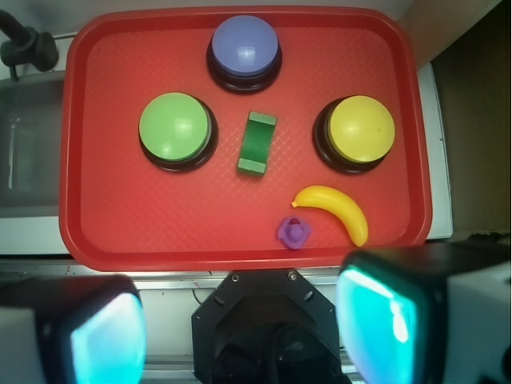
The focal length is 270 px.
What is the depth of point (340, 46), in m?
0.311
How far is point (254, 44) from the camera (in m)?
0.273
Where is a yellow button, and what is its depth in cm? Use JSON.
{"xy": [362, 129], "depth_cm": 26.3}
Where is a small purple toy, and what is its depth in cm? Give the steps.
Location: (294, 232)
Opposite edges: (286, 246), (300, 218)
Size in pixels = √((300 - 286)² + (246 - 218)²) = 31 px
Actual size ≈ 3.3 cm
Distance from the camera = focal length · actual size / size in pixels = 270 · 3.3 / 31 = 28.7 cm
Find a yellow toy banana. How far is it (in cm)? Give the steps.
Location: (336, 210)
Opposite edges: (302, 190), (368, 230)
Size in pixels = √((368 - 302)² + (230 - 190)²) = 77 px
Actual size ≈ 8.2 cm
Distance from the camera = focal length · actual size / size in pixels = 270 · 8.2 / 77 = 28.8 cm
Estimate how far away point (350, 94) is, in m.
0.306
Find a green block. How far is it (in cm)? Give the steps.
Location: (258, 143)
Opposite edges: (250, 173), (263, 114)
Size in pixels = √((263 - 250)² + (173 - 114)²) = 60 px
Actual size ≈ 6.2 cm
Distance from the camera = focal length · actual size / size in pixels = 270 · 6.2 / 60 = 27.9 cm
